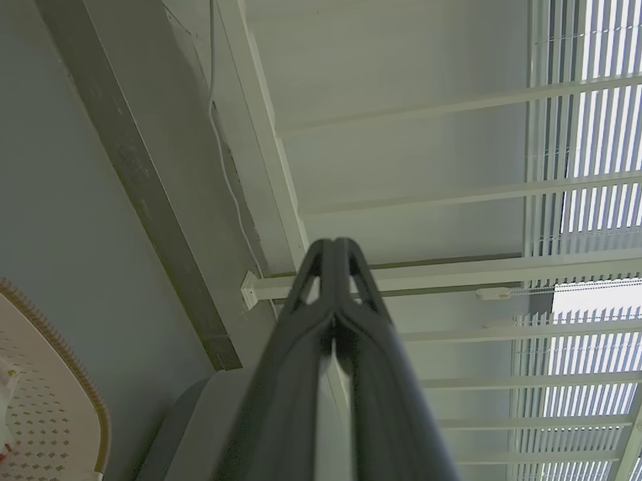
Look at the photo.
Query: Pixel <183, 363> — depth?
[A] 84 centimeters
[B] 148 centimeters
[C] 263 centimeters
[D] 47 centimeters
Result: [A]
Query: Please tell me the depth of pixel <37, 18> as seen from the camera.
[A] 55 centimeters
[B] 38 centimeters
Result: [A]
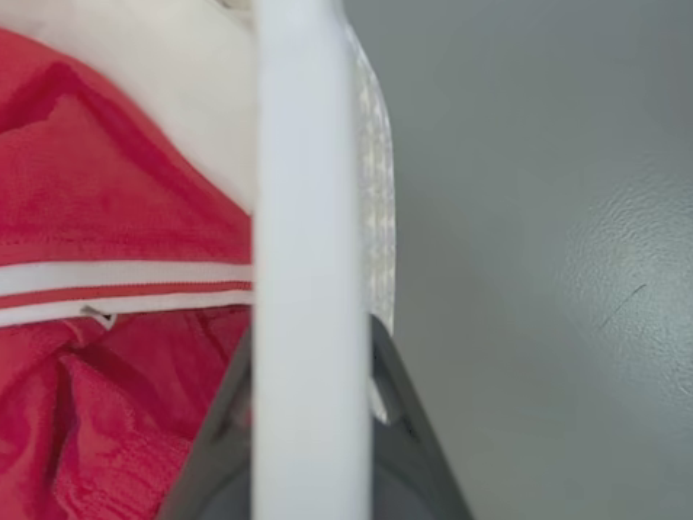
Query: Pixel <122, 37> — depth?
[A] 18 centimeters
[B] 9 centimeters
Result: [A]
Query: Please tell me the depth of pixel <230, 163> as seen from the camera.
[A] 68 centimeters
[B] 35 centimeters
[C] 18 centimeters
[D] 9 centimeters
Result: [C]
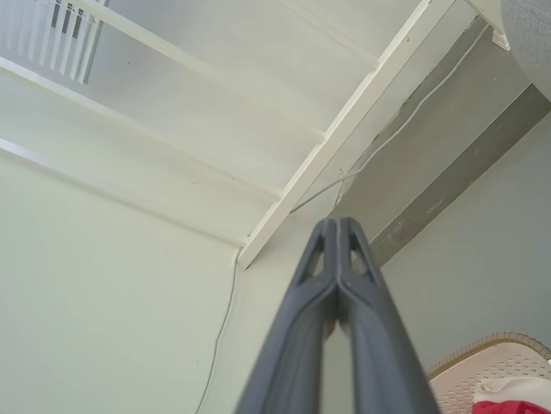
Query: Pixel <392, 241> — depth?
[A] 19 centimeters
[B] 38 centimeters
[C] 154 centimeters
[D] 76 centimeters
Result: [D]
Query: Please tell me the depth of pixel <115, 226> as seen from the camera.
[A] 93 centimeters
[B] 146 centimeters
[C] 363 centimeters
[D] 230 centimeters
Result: [A]
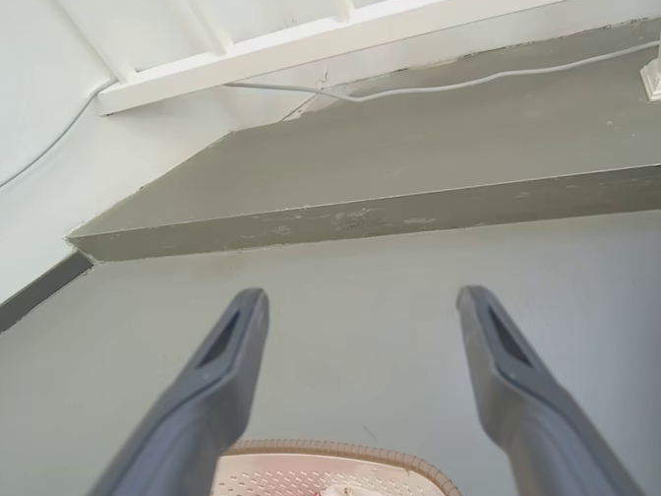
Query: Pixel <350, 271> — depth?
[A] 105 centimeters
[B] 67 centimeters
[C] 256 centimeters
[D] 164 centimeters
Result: [B]
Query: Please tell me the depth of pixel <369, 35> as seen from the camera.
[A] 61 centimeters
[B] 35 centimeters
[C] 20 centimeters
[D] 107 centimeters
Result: [A]
